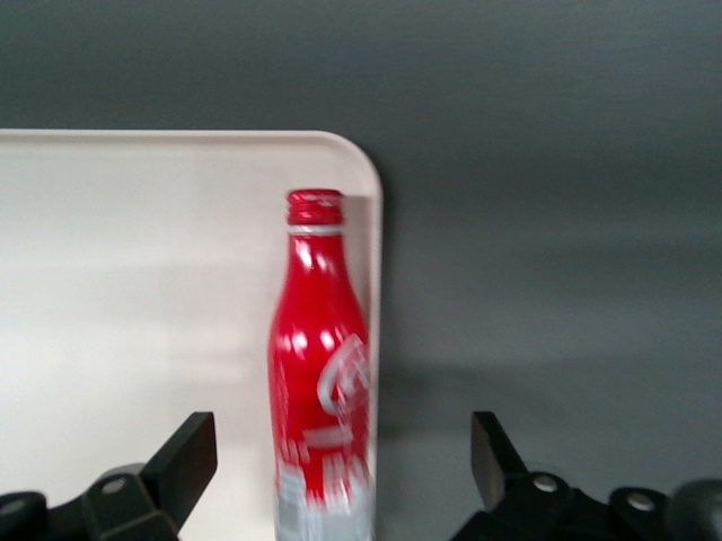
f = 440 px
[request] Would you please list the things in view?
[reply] A red bottle, a white tray and black gripper fingers on a grey surface.
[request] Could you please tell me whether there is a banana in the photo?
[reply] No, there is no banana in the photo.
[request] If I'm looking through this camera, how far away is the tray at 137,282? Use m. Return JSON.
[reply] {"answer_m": 0.264}
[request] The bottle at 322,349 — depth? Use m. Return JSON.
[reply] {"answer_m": 0.211}
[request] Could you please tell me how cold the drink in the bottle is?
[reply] I'm afraid the photo can't show the drink's temperature.
